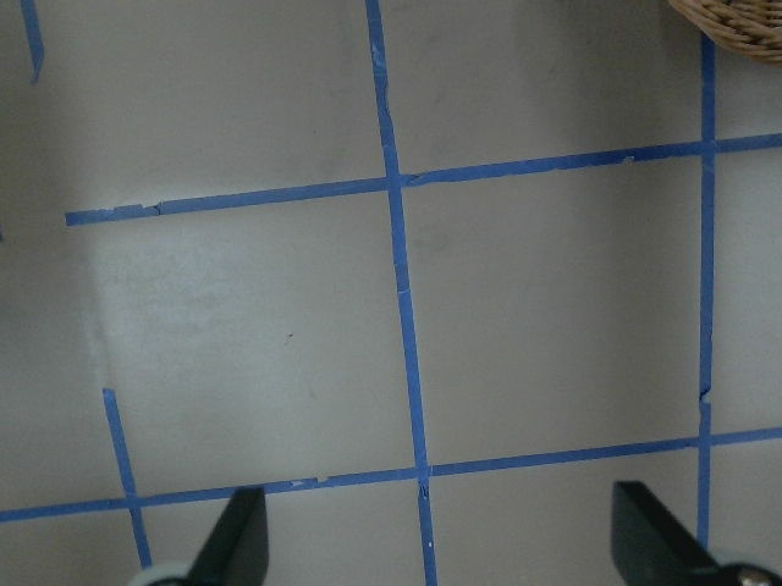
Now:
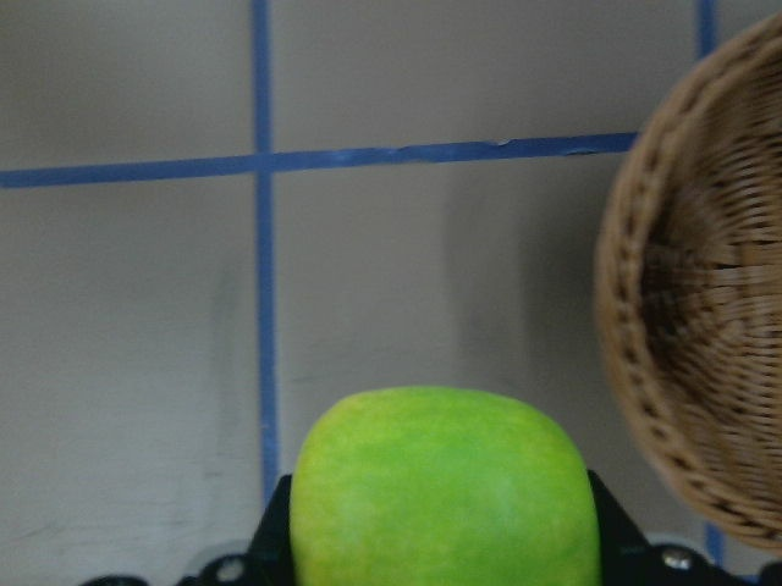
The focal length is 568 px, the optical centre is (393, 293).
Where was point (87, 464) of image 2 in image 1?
[236, 96]
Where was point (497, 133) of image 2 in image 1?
out of view
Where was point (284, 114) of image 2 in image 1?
out of view
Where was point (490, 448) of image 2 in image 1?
out of view
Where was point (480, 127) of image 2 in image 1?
out of view
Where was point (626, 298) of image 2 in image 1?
out of view
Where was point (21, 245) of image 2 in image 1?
out of view
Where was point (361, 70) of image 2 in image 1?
out of view
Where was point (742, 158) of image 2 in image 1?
out of view
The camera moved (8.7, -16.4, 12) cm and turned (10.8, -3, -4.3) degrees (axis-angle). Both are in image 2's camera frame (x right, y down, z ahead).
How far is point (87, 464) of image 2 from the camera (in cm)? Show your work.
Match in image 1: (236, 96)
Lens distortion: small
Without the rotation = (236, 96) rotated by (-10.8, 3, 4.3) degrees = (284, 202)
Shift in y = 202 - 464 = -262 px
Pixels from centre = 202 - 293 = -91 px
Depth = (focal length · move down - pixels from centre · move ahead) / shift = (568 · (-16.4) - (-91) · 12) / (-262) = (-9315.2 - (-1092)) / (-262) = -8223.2 / (-262) = 31.4 cm
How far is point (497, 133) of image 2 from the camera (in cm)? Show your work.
Match in image 1: out of view, so can't triangulate
Depth ≈ 30.0 cm
